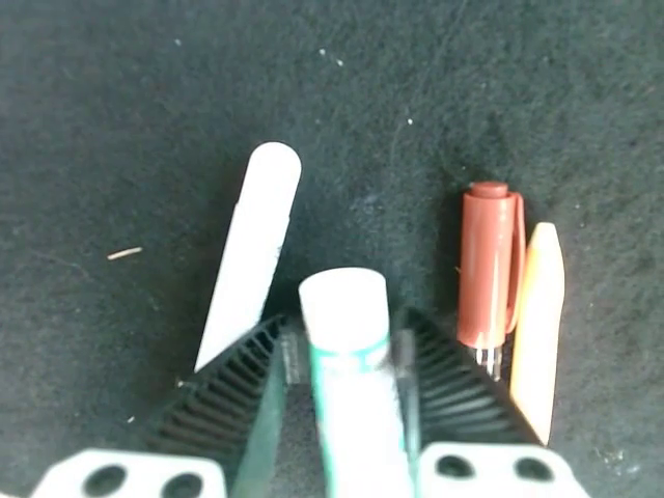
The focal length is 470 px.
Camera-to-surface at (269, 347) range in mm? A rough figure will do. 114 mm
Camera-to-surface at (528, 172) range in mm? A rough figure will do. 122 mm
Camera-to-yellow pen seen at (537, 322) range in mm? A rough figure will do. 125 mm
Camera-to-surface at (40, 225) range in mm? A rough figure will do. 110 mm
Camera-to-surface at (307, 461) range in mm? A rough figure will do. 146 mm
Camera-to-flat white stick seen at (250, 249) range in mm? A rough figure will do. 116 mm
